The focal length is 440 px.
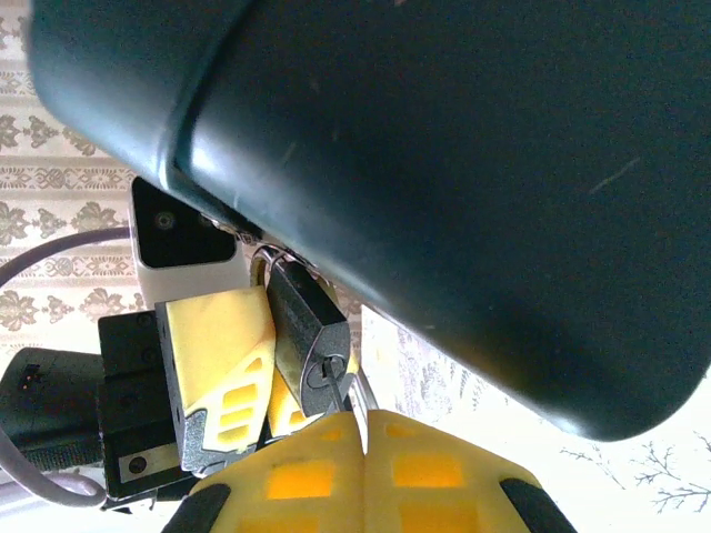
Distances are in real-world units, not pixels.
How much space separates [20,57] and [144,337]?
2.364 feet

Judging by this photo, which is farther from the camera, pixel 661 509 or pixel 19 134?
pixel 19 134

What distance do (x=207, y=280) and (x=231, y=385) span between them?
0.306 feet

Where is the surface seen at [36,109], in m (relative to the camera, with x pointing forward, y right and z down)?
(0.657, -0.495, -0.240)

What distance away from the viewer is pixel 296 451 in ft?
0.239

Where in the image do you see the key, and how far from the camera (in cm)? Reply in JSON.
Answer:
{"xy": [334, 390], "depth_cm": 10.8}

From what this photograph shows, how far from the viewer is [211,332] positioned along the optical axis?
0.120 metres

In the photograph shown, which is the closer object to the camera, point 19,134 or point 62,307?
point 19,134

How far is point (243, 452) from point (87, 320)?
0.700 meters

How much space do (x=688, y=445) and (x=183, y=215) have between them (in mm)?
198

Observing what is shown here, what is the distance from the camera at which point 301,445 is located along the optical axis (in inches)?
2.92

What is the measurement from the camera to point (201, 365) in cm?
12.0

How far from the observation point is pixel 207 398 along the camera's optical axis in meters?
0.118

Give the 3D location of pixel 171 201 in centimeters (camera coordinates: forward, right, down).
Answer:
(18.9, -8.2, -2.8)

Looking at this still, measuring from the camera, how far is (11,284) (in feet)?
2.275

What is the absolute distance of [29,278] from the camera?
69.4cm

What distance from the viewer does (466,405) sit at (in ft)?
0.909

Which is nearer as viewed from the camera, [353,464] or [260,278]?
[353,464]

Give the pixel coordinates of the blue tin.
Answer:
(446, 166)
